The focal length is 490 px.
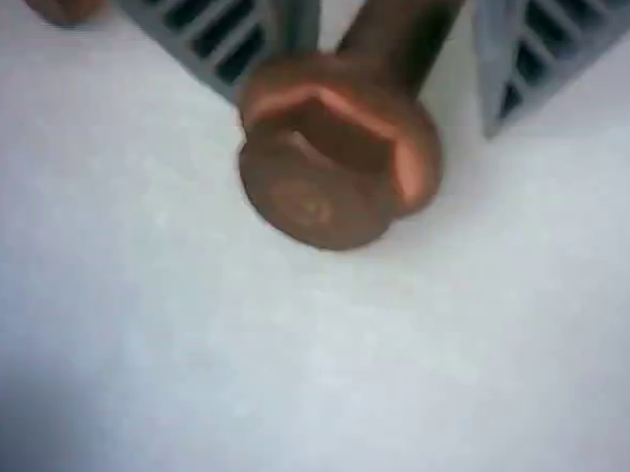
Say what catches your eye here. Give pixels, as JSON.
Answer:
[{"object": "copper-coloured hex-head metal bolt", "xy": [334, 155]}]

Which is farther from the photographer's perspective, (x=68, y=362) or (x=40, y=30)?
(x=68, y=362)

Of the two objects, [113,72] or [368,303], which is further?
[368,303]

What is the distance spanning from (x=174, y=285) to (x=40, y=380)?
0.157 feet

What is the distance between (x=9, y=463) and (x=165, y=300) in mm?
76

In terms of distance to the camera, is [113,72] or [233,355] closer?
[113,72]

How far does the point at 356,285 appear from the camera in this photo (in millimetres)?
130

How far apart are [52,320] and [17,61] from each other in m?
0.063

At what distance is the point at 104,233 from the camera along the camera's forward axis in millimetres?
112

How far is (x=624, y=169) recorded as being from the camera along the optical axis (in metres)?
0.123

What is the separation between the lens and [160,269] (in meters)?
0.119

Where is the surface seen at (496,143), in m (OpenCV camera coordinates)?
(0.043, -0.022, 0.115)

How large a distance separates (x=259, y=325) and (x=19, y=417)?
7.3 cm

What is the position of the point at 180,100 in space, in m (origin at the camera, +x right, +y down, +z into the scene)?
(-0.028, -0.028, 0.100)

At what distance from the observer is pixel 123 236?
0.113 meters

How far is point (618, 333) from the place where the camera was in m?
0.151

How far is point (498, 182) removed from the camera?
0.395ft

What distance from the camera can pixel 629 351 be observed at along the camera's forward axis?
156 mm
